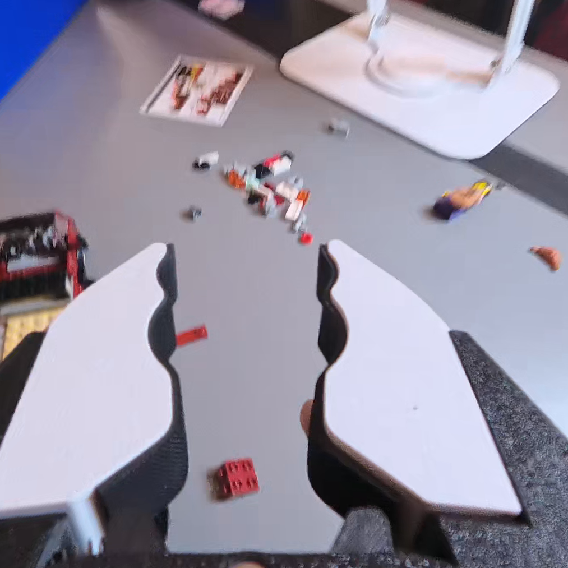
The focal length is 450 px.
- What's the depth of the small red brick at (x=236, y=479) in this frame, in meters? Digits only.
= 0.220
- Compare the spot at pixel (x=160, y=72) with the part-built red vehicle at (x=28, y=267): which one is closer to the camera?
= part-built red vehicle at (x=28, y=267)
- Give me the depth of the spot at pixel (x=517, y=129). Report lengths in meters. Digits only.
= 0.400
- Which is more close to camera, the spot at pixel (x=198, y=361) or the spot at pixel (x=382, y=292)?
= spot at pixel (x=382, y=292)
